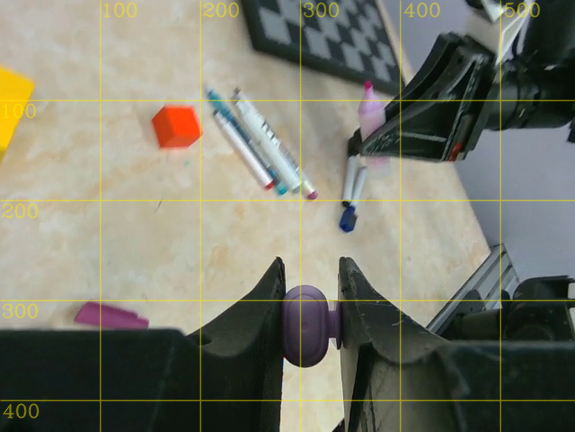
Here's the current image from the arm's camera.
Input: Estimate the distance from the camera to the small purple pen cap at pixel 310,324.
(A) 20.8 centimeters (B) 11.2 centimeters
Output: (B)
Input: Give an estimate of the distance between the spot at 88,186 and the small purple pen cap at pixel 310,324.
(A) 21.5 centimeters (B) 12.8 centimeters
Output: (A)
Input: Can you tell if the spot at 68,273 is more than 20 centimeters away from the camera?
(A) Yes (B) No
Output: (A)
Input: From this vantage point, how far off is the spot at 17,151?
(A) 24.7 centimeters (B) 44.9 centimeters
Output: (A)
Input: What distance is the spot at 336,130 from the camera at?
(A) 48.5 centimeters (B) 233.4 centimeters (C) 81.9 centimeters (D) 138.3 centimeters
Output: (A)
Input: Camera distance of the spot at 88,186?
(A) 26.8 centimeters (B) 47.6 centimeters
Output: (A)
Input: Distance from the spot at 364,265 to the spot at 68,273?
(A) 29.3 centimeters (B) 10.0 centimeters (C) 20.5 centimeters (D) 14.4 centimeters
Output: (A)
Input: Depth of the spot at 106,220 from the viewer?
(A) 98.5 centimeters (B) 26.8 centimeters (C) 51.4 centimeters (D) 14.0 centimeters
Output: (B)
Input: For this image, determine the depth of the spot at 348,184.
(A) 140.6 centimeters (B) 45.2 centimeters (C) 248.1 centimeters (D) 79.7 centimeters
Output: (B)
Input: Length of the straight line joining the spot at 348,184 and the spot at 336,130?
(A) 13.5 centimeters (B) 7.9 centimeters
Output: (B)
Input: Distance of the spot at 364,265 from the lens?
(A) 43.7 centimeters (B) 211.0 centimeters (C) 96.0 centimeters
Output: (A)
